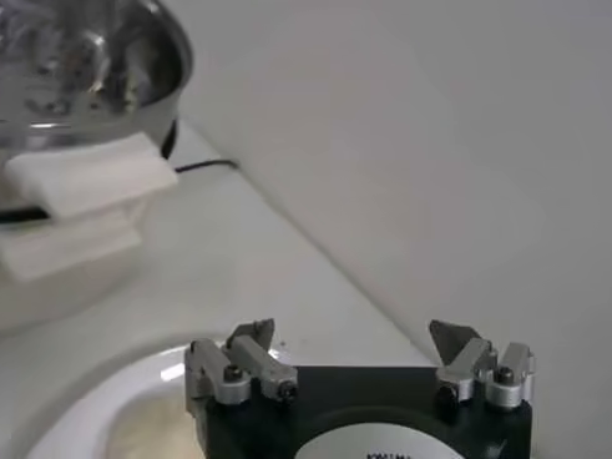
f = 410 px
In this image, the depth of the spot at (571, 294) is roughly 40 cm.
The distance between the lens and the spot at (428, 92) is 44 cm.
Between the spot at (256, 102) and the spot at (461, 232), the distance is 35 cm.
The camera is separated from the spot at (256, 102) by 61 cm.
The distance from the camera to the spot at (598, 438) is 42 cm.
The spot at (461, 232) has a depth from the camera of 46 cm.
